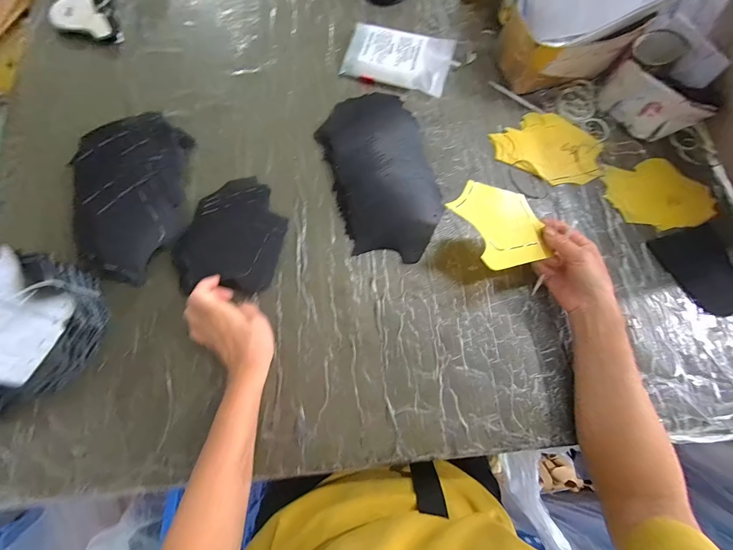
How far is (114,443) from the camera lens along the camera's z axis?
1.255 feet

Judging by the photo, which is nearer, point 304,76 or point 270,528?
point 270,528

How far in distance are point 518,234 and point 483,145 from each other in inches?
7.56

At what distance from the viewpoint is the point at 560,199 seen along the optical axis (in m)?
0.482

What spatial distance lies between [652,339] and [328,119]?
0.559 meters

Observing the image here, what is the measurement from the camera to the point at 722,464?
72.7 cm

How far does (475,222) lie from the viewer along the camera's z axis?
1.252ft

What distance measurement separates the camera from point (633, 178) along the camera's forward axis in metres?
0.510

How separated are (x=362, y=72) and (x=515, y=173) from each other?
0.298 meters

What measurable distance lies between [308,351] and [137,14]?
67.3 centimetres

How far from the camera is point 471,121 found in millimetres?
518

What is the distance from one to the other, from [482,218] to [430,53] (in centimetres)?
33.7

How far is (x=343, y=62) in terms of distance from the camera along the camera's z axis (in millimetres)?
538

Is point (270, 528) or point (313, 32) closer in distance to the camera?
point (270, 528)

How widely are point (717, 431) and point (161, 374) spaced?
687 millimetres

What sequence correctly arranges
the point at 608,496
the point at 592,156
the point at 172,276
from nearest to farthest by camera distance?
the point at 608,496
the point at 172,276
the point at 592,156

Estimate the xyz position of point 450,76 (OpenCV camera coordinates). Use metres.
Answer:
(0.143, -0.336, 0.546)

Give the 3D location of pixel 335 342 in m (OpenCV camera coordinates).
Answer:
(-0.041, 0.088, 0.422)

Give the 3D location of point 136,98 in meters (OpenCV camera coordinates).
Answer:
(-0.368, -0.283, 0.515)

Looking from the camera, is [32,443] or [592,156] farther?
[592,156]

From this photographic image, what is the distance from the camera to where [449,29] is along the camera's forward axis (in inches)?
22.05

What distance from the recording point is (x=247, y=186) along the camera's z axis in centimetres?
48.1

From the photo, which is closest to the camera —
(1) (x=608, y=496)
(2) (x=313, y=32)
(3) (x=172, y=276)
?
(1) (x=608, y=496)
